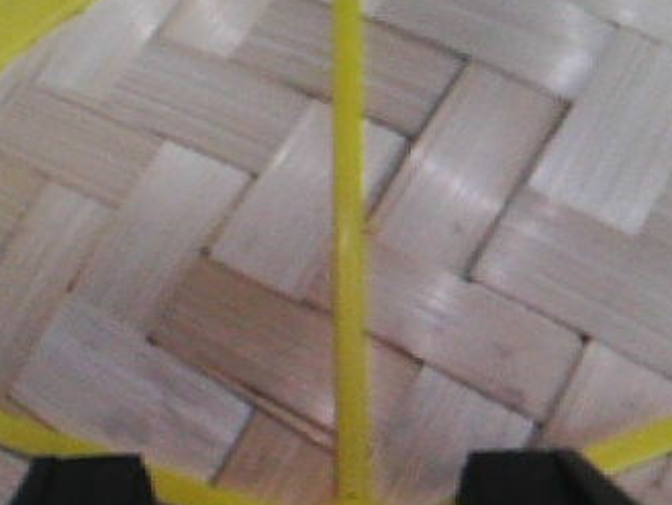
Between the spot at (399, 217) and the spot at (45, 64), the greater distance from the camera belongs to the spot at (45, 64).
The camera depth at the spot at (670, 317) is 13.1 cm.
Seen from the camera, the spot at (419, 178) lies at a depth of 13.6 cm.
The spot at (552, 82) lies at roughly 14.0 cm from the camera.
The distance from the camera to the spot at (190, 148) comes out to 14.4 cm.
As far as I can tell, the spot at (577, 326) is 13.0 cm from the camera.
